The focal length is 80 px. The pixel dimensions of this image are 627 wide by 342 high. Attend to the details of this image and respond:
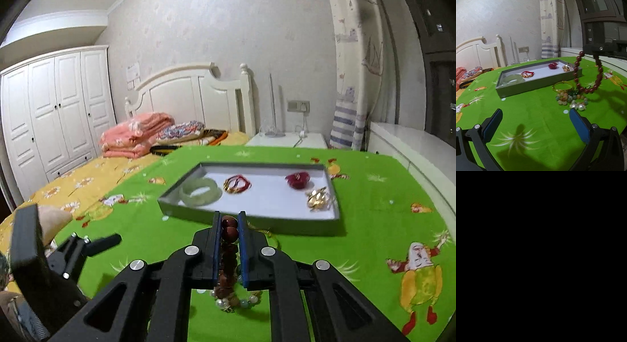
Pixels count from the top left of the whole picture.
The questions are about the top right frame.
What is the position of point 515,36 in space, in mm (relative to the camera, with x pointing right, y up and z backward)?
(-399, 783, -1074)

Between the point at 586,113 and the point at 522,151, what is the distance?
130mm

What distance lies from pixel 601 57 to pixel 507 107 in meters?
0.559

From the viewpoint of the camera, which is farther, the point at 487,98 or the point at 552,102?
the point at 487,98

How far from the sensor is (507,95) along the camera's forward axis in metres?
0.208

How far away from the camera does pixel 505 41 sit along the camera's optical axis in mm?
1060

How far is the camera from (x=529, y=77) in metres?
0.297

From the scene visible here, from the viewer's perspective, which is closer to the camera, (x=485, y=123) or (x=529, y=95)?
(x=485, y=123)

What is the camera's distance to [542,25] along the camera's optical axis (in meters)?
0.912

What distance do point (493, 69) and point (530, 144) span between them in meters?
1.227

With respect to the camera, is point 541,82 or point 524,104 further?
point 541,82

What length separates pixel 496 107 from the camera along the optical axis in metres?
0.172

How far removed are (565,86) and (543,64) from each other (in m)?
0.193

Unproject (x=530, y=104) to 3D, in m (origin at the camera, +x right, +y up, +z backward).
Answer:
(-0.025, -0.043, -0.177)

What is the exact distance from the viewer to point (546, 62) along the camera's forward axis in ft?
1.251

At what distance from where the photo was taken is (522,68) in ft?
1.158

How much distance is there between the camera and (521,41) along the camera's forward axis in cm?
114.7
